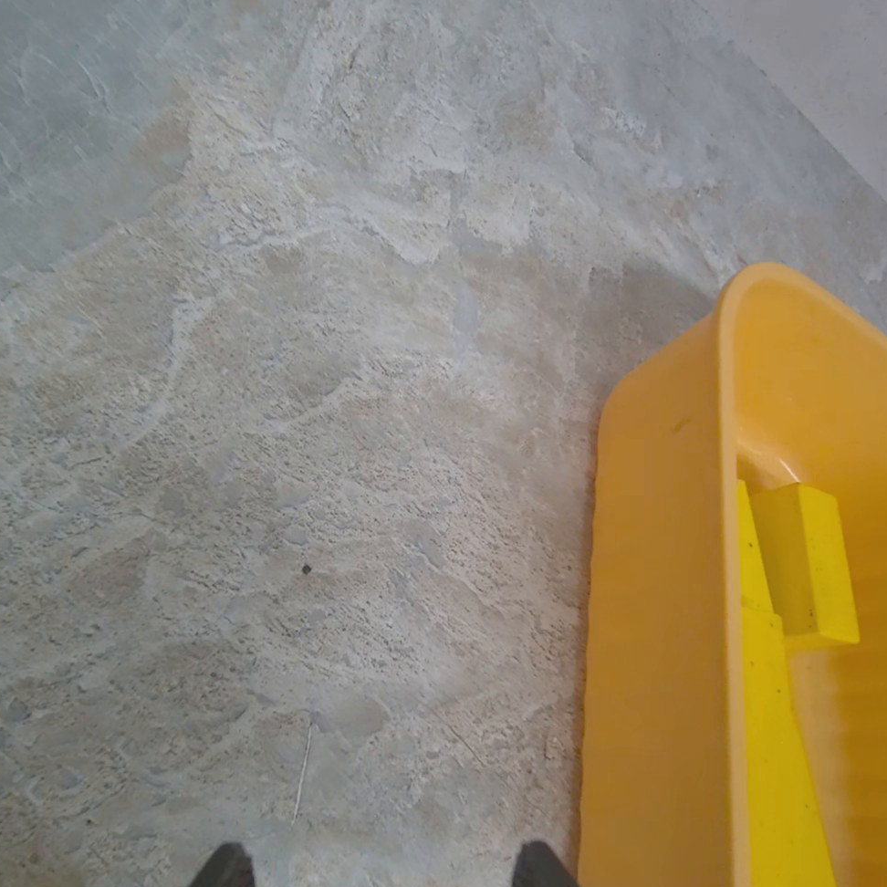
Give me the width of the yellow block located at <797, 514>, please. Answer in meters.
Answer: 0.034 m
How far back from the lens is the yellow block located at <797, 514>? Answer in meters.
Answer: 0.243 m
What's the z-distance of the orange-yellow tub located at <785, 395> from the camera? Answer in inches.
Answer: 10.1 in
